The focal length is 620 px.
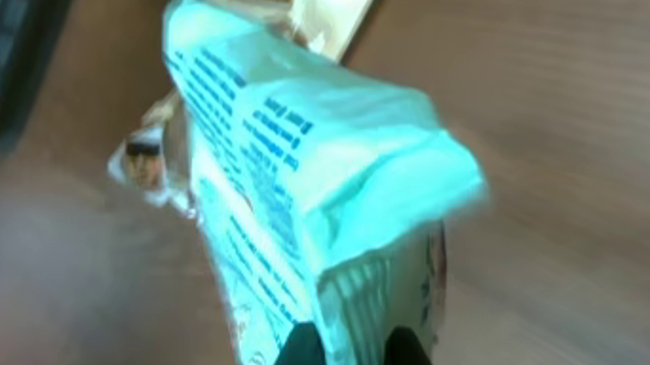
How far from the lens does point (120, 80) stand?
0.532m

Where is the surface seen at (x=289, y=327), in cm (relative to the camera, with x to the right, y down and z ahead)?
(-0.6, 2.4, 10.7)

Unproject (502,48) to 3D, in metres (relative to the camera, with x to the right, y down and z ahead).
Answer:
(0.101, -0.076, 0.339)

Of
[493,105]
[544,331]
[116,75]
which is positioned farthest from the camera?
[116,75]

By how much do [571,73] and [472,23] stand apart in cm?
6.6

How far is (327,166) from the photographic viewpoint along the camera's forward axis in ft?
0.281

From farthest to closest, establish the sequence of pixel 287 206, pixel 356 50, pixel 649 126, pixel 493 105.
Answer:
1. pixel 356 50
2. pixel 493 105
3. pixel 649 126
4. pixel 287 206

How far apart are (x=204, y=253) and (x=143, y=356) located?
98 millimetres

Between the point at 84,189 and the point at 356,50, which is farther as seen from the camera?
the point at 84,189

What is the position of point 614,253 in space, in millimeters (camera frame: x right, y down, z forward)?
(144, 35, 299)

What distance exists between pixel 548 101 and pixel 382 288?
26.7 centimetres

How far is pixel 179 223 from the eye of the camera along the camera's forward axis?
477 mm

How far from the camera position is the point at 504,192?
0.334 metres

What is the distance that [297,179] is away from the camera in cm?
8.8

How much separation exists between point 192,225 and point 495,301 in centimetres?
23.5

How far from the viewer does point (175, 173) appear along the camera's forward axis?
1.414 feet

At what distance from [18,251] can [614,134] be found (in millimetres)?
527

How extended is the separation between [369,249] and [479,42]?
0.949 feet

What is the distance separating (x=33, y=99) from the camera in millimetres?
601

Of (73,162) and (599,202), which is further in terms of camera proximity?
(73,162)

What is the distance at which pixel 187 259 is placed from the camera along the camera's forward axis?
470 millimetres

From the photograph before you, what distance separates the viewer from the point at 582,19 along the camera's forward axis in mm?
314

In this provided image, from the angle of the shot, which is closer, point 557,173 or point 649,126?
point 649,126
